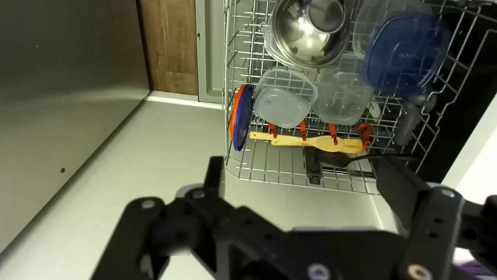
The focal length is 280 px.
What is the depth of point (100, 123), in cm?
103.3
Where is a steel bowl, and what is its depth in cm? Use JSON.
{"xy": [310, 33], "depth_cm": 65.3}
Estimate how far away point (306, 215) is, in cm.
84.9
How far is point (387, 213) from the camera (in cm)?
80.8
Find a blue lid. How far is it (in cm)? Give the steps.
Pixel: (407, 54)
Edges: (375, 37), (437, 68)
Size in the image = √((437 - 375)² + (68 - 37)²) = 69 px
Actual size ≈ 15.9 cm
Depth = focal length · actual size / size in the image = 280 · 15.9 / 69 = 64.5 cm
